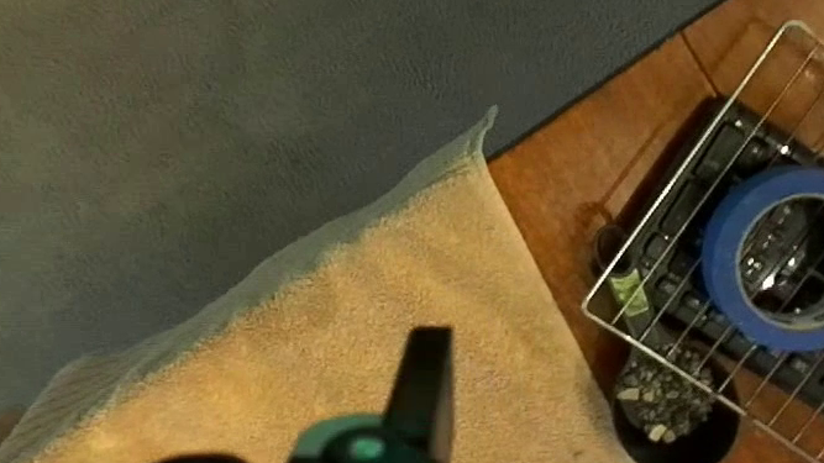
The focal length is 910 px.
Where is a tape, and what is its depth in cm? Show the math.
Position in the image: (803, 331)
Edges: (798, 167), (798, 351)
Size in the image = 351 - 167 = 184 px
True size ≈ 10.7 cm
Distance from the camera = focal length × true size / size in the image = 910 × 10.7 / 184 = 52.9 cm
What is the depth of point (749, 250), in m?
0.56
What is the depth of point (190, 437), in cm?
58.7
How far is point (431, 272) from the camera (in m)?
0.57
